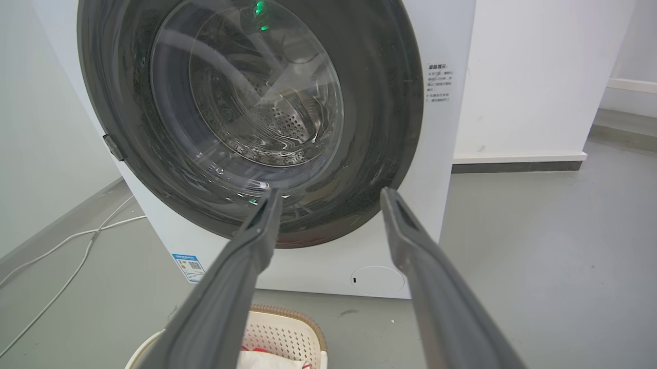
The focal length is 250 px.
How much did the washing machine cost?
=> Can't tell from the photo.
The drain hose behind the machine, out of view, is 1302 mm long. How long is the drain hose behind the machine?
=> The drain hose is 1302 mm long.
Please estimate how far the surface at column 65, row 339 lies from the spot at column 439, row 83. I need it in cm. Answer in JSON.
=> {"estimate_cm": 98.9}
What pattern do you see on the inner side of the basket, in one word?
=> Holes
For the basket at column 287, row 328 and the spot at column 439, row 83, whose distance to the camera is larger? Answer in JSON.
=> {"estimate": "basket"}
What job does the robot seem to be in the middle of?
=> It seems to be doing laundry with a front-loading washing machine.
